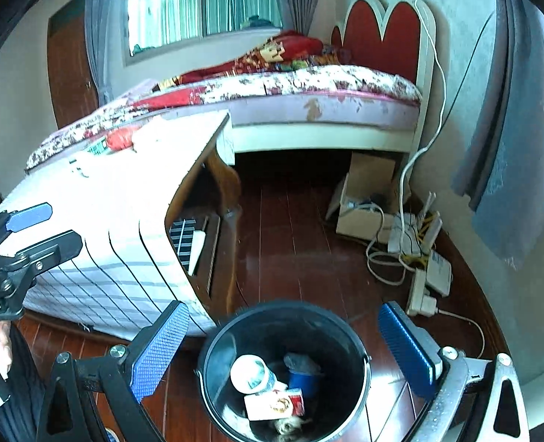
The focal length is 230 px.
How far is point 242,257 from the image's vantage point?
74.0 centimetres

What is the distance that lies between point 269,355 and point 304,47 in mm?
1566

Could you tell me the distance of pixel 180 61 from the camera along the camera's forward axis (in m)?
1.621

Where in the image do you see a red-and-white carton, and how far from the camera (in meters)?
[275, 407], 0.316 meters

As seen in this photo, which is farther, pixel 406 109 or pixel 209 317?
pixel 406 109

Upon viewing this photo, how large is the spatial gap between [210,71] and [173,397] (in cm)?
182.6

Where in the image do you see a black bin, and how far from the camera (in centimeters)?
(360, 387), 22.7 centimeters

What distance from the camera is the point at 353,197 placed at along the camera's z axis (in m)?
0.925

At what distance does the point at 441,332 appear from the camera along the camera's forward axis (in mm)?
454

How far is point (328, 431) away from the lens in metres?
0.193

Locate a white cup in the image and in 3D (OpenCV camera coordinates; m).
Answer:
(249, 374), at (-0.045, 0.280, 0.351)

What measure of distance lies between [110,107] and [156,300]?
46.68 inches

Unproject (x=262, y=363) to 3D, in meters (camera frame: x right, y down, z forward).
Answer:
(-0.019, 0.249, 0.345)

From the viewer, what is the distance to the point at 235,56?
5.429 ft

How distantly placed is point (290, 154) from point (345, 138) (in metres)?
0.415

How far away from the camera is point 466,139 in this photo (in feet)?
1.644

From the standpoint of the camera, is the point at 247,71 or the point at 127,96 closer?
the point at 247,71

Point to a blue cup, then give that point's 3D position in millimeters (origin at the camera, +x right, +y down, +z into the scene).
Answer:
[303, 381], at (60, 321, 374)

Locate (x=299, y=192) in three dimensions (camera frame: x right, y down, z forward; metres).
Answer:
(0.122, -0.130, 1.023)

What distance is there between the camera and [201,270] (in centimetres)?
60.0
